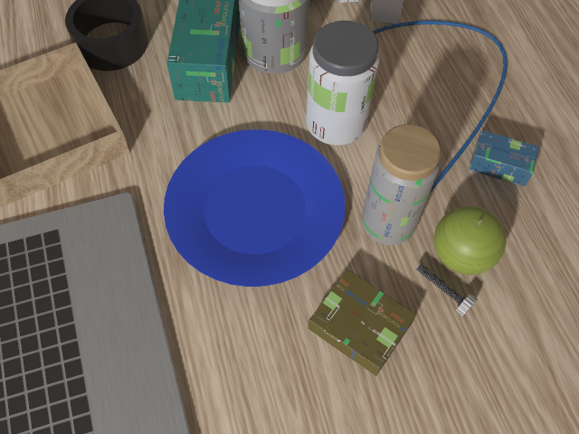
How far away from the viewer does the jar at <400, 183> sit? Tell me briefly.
About 61.5 centimetres.
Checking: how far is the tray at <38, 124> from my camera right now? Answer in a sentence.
The depth is 79.7 centimetres.
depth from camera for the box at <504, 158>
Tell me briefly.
About 74.8 centimetres.
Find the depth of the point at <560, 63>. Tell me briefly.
Around 86.0 centimetres.
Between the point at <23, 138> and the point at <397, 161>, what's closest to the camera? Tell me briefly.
Going with the point at <397, 161>.
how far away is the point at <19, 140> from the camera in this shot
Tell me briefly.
Roughly 78.5 centimetres from the viewpoint.
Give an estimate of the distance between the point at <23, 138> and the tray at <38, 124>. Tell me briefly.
Around 2.6 centimetres.
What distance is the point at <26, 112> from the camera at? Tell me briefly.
80.5 centimetres from the camera.
